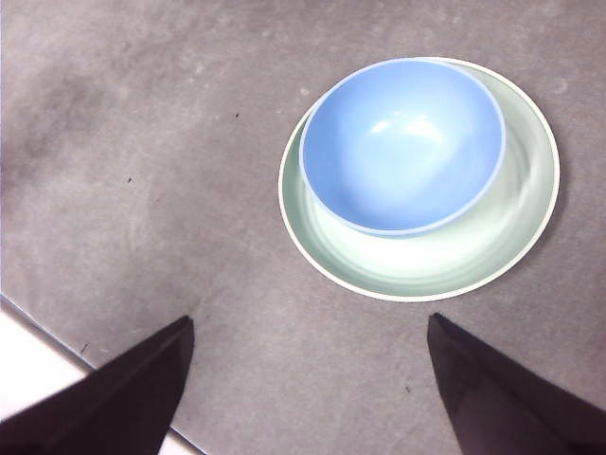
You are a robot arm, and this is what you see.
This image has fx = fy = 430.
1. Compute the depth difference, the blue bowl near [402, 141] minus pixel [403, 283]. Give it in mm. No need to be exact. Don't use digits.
fifty-six millimetres
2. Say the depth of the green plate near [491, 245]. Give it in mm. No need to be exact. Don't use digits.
three hundred one millimetres
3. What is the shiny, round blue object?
It is a bowl.
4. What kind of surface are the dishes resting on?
They are resting on a flat, mottled grey surface that looks like stone or concrete.
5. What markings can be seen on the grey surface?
Small dark specks and mottled patches
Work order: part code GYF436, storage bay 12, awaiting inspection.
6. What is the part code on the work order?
GYF436
